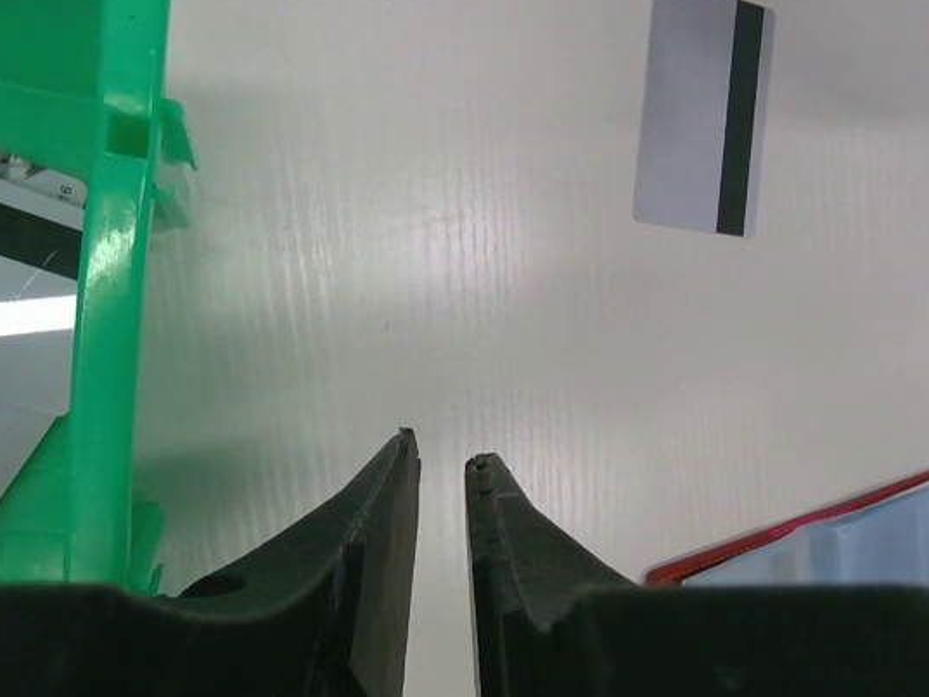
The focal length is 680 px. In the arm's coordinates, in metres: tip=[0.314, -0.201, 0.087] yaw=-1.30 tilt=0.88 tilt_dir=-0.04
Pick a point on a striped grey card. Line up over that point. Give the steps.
Striped grey card: pixel (703, 116)
Where the gripper would land: (371, 432)
Error right in the image ≈ 0.122 m
Error up in the image ≈ 0.110 m
Image right, in the arm's axes = (cos(yaw), sin(yaw)) = (cos(-1.30), sin(-1.30)) = (0.267, -0.964)
Image up, in the arm's axes = (-sin(yaw), cos(yaw)) = (0.964, 0.267)
Move = error right × image right + error up × image up = 0.122 × (0.267, -0.964) + 0.110 × (0.964, 0.267) = (0.139, -0.088) m
Target = tip + move = (0.314, -0.201) + (0.139, -0.088) = (0.453, -0.289) m
Length of the move = √(0.139² + (-0.088)²) = 0.165 m
Lined up to begin with (within 0.02 m)? 0.165 ≥ 0.02, so no
